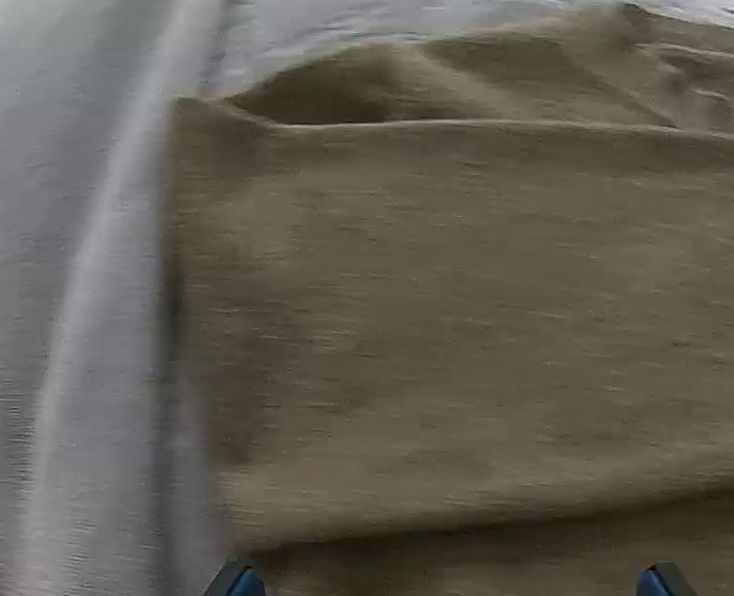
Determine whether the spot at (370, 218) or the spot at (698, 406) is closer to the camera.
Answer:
the spot at (698, 406)
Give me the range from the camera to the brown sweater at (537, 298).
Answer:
0.197 meters
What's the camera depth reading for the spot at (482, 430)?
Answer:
0.178 meters
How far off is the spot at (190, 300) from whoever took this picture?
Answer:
0.207 meters
